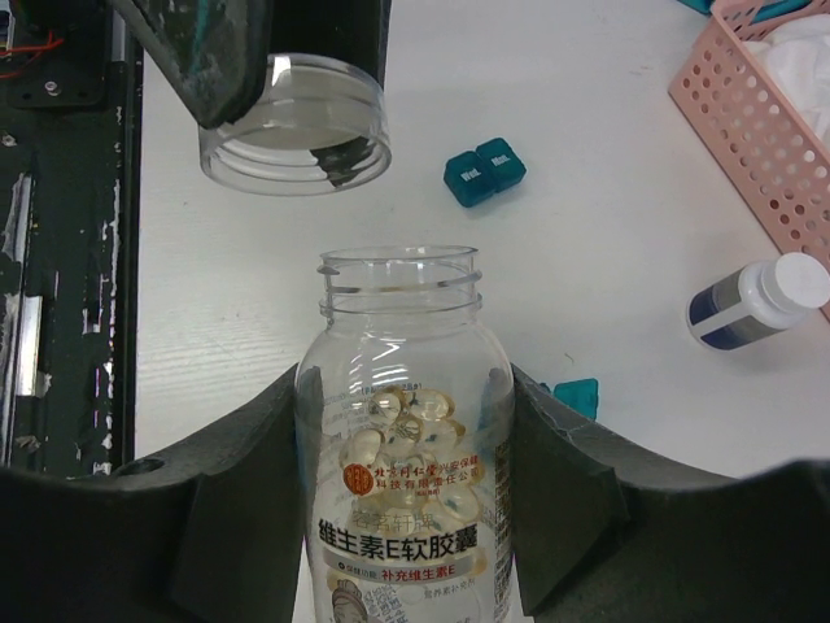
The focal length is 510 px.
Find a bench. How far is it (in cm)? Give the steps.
Position in the image: (610, 247)
Edge pixels: (140, 227), (769, 239)
Size in pixels = √((769 - 140)² + (239 - 227)²) = 629 px
Actual size ≈ 51.3 cm
Distance from the camera = focal length × actual size / size in pixels = 510 × 51.3 / 629 = 41.6 cm
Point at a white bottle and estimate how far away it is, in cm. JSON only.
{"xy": [759, 301], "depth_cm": 33.2}
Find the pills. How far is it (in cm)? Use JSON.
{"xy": [405, 435], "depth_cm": 9.7}
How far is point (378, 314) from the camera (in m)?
0.10
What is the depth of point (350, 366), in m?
0.10
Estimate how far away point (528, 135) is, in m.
0.44
